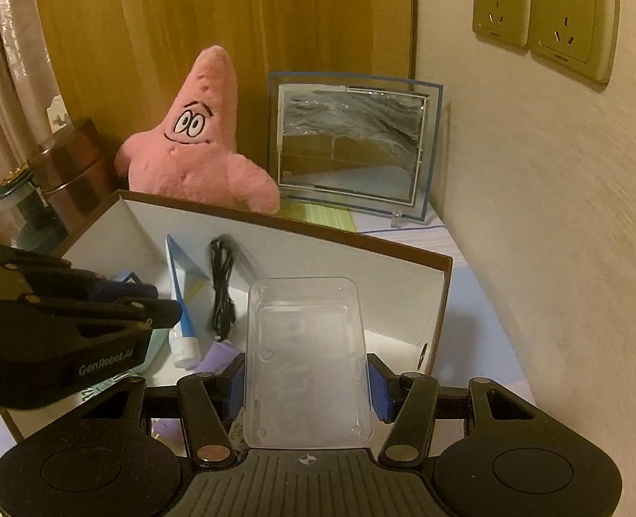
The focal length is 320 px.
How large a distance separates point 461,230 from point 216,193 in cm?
29.6

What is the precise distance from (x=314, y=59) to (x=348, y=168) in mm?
159

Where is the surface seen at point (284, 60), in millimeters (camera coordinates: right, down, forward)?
(-41, -262, 364)

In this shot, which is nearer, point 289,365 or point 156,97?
point 289,365

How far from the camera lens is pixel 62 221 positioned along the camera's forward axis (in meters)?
0.343

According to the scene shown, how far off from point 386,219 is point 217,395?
14.02 inches

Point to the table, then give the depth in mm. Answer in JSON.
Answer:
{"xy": [457, 243], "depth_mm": 385}

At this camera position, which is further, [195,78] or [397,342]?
[195,78]

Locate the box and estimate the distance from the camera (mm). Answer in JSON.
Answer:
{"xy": [445, 282], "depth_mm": 193}

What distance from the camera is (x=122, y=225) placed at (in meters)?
0.320

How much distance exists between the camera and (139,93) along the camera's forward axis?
13.66 inches

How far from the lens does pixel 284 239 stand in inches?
9.85

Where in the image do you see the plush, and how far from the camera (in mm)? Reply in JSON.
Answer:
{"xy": [196, 157], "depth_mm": 328}

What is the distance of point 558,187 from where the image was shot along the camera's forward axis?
0.651ft

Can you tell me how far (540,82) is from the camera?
18.3 cm

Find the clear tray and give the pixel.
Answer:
(308, 365)

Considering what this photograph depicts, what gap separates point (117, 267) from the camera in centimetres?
32.5

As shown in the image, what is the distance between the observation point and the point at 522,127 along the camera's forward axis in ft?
0.737

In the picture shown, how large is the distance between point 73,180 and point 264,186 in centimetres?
25.4

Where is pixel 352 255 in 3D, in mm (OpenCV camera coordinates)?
(25, -2, 233)

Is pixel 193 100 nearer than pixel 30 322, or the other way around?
pixel 30 322
